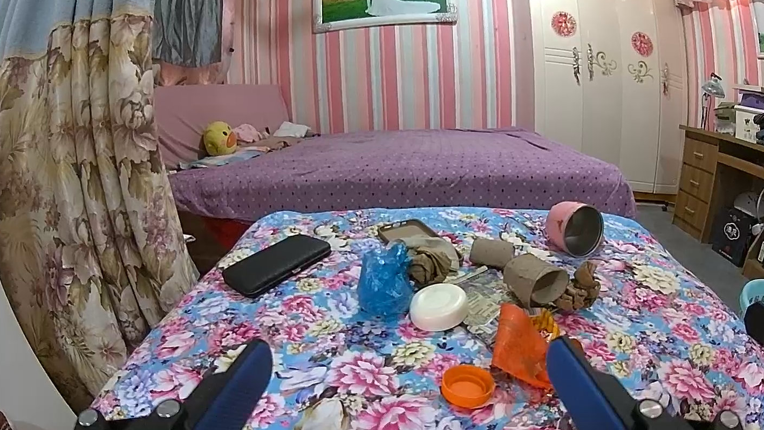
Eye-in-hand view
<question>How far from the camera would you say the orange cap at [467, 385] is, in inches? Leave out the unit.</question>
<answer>9.7</answer>
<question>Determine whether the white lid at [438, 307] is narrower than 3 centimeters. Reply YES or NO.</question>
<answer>NO</answer>
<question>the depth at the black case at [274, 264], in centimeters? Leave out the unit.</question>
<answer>42.3</answer>
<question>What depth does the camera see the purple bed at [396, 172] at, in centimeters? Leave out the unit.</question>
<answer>114.9</answer>
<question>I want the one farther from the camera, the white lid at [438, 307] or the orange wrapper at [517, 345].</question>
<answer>white lid</answer>
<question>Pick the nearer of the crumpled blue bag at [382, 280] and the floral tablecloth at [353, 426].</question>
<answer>floral tablecloth</answer>
